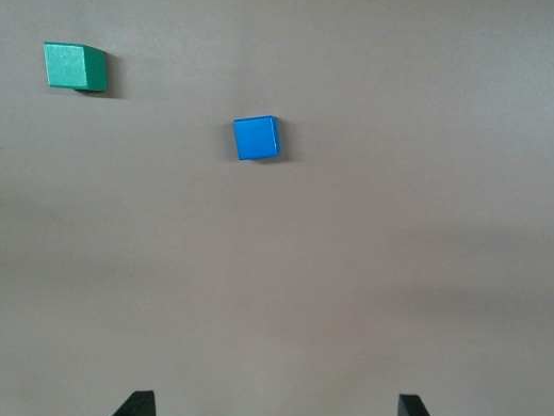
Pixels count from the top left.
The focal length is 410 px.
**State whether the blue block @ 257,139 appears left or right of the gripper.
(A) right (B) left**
(B) left

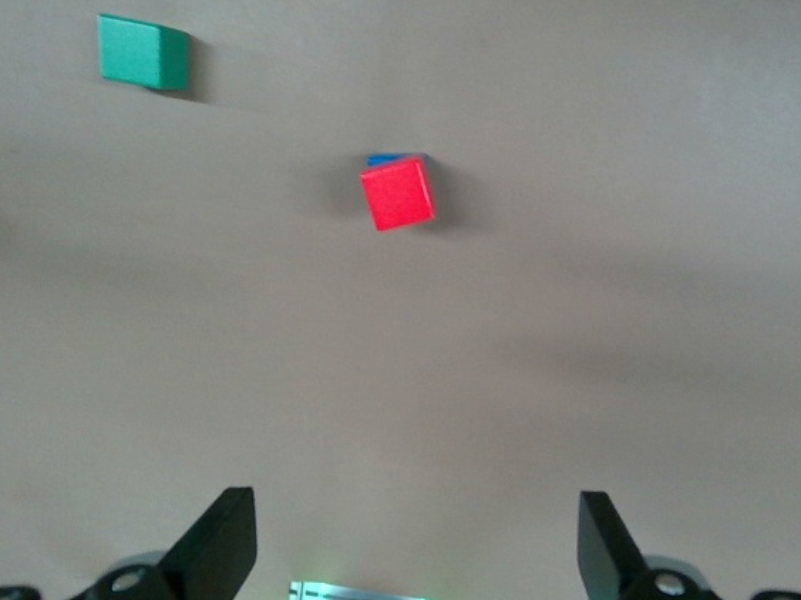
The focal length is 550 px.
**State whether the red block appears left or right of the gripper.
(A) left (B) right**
(A) left

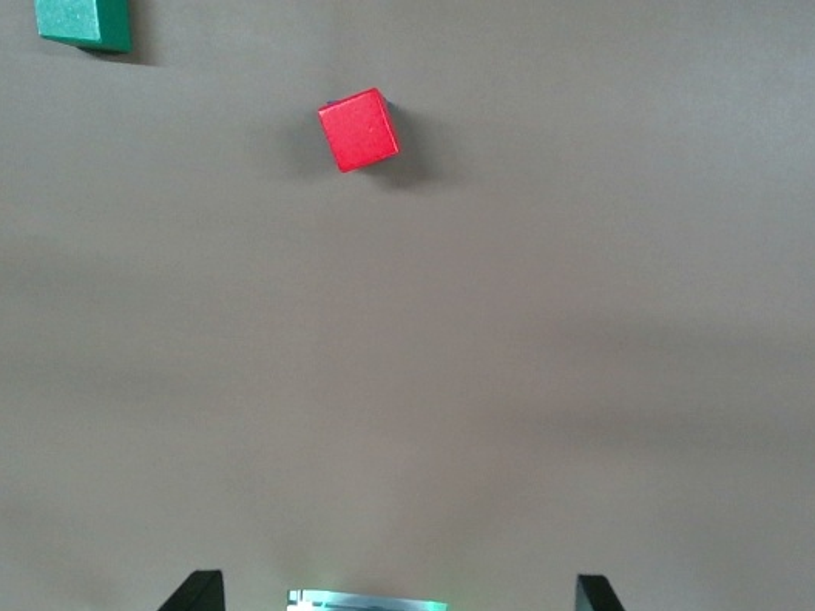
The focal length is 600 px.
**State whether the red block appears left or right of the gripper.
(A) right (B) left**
(B) left

